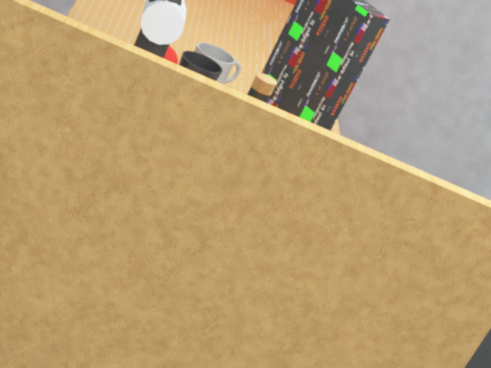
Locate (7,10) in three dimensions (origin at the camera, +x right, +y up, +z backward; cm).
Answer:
(-24.5, 17.9, -107.5)

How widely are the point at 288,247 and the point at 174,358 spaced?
8.05 inches

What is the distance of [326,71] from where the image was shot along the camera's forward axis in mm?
2088

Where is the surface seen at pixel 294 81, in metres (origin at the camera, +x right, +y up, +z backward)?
(0.102, 0.210, -2.146)

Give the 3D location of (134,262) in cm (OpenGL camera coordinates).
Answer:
(-12.7, -9.0, -120.1)

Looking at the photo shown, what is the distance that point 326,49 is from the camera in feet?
6.851

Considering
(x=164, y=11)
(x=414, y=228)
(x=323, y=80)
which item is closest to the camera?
(x=414, y=228)

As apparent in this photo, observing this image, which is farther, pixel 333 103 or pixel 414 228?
pixel 333 103

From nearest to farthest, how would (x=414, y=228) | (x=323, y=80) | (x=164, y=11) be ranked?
(x=414, y=228)
(x=164, y=11)
(x=323, y=80)

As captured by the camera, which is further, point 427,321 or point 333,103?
point 333,103

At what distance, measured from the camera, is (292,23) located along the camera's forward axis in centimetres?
215.1

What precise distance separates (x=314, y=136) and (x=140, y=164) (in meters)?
0.193

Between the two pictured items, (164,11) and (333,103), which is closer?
(164,11)

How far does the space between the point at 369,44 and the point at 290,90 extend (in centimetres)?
19.9

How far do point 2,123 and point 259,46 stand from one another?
149.2cm

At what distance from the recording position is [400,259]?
1192mm

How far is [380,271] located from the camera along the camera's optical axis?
1.199 metres

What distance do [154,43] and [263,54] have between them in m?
0.670

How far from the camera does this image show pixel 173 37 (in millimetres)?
1869

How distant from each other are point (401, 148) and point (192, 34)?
191.3 cm

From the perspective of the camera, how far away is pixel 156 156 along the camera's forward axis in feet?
3.747

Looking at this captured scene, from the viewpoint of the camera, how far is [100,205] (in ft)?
3.837

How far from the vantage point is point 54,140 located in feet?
3.729
